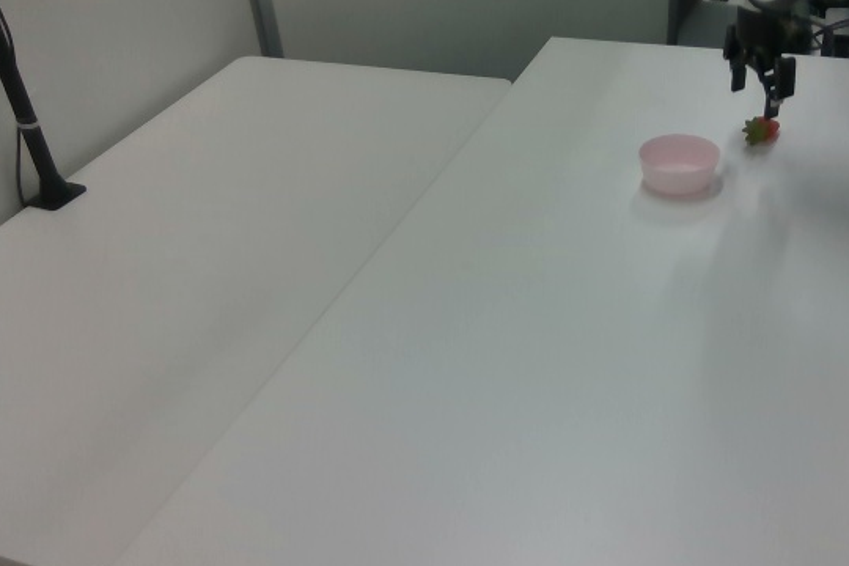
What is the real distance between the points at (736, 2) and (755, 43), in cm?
6.6
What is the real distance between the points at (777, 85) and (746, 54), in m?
0.08
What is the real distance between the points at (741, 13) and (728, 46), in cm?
11.2
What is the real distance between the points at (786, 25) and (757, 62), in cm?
6.4
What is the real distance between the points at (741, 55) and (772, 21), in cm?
9.7
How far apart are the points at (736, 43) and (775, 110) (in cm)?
12.7
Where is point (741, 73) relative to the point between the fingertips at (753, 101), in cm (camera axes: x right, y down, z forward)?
-1.6, -4.6, 1.2
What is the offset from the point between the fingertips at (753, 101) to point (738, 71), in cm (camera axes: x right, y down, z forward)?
-2.2, -4.8, 0.8
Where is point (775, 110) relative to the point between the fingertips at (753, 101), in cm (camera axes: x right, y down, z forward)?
2.0, 2.4, -4.8
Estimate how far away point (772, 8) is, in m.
1.20
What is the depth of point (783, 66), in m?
1.36
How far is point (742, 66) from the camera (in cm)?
147.7
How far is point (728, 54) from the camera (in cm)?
147.4
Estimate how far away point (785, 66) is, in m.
1.36
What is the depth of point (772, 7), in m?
1.20
